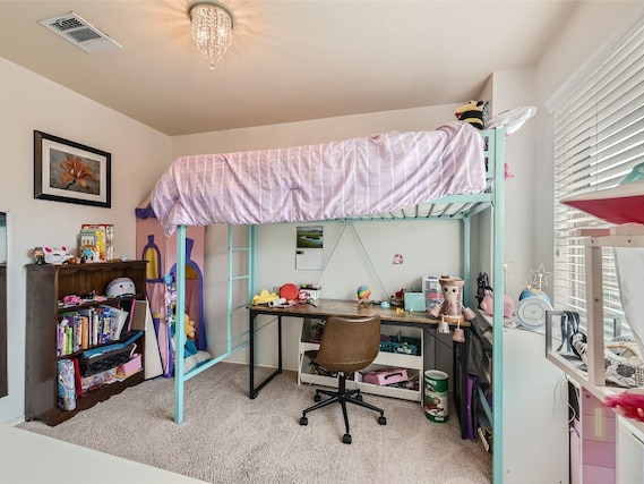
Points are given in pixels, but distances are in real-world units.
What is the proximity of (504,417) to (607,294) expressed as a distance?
0.82m

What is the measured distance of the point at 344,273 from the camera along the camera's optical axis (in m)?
3.04

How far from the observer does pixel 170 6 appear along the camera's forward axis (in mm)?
1587

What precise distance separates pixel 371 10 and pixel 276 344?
291cm

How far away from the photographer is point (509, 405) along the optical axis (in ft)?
5.47

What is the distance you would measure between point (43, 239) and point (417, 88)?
3264 mm

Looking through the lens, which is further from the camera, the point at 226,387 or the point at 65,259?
the point at 226,387

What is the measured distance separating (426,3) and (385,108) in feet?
4.15

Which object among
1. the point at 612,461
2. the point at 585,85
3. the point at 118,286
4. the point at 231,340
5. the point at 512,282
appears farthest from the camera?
the point at 231,340

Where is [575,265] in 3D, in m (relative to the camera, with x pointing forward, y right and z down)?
(1.79, 1.44, 0.14)

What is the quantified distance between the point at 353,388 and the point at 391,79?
8.53 ft

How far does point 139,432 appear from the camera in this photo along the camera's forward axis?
6.69 ft

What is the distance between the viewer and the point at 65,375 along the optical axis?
7.08 feet

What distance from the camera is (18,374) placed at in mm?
2136

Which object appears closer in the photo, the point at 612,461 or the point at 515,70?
the point at 612,461

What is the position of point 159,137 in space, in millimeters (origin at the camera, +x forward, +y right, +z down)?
(3394, -1897, -1204)

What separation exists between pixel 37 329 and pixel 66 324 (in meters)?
0.18

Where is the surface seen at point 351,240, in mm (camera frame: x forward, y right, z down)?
(3030, 285, -9)

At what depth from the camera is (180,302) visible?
2214 millimetres

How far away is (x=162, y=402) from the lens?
7.93ft

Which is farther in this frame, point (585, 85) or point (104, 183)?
point (104, 183)

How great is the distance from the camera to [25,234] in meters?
2.18

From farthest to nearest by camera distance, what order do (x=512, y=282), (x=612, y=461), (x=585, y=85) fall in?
(x=512, y=282)
(x=585, y=85)
(x=612, y=461)
